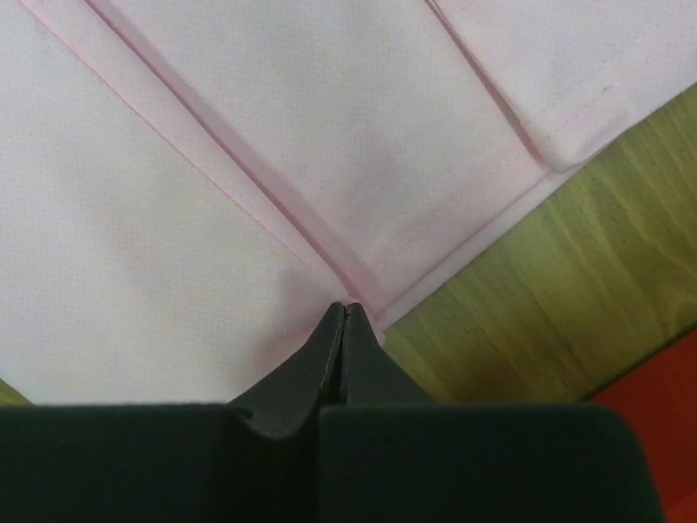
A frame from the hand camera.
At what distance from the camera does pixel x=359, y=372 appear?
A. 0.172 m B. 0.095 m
B
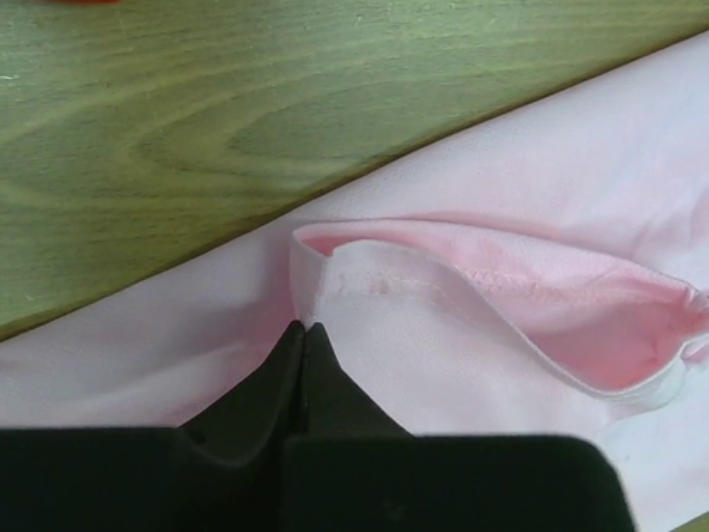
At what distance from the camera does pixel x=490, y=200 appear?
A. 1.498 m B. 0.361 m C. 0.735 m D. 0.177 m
D
